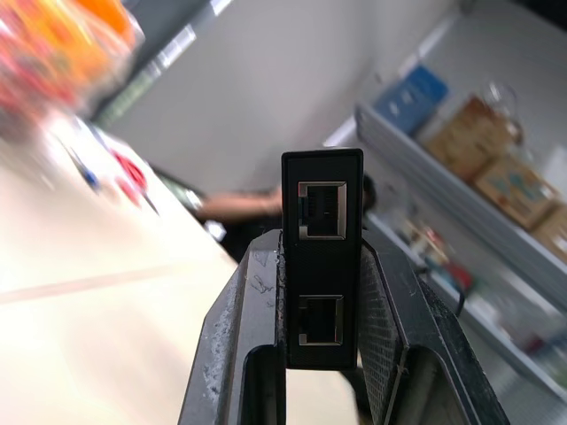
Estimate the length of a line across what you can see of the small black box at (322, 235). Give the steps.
Real size ~ 5.6 cm
Edge pixels: (322, 150), (322, 369)
Apparent size = 369 - 150 = 219 px
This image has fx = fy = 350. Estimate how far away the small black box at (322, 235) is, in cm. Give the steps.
Depth = focal length * real size / apparent size = 350 * 5.6 / 219 = 8.9 cm
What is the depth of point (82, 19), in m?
0.303
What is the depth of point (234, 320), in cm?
6.4
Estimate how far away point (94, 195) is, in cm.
46.9
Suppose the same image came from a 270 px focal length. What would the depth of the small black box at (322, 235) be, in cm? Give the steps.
Depth = focal length * real size / apparent size = 270 * 5.6 / 219 = 6.9 cm
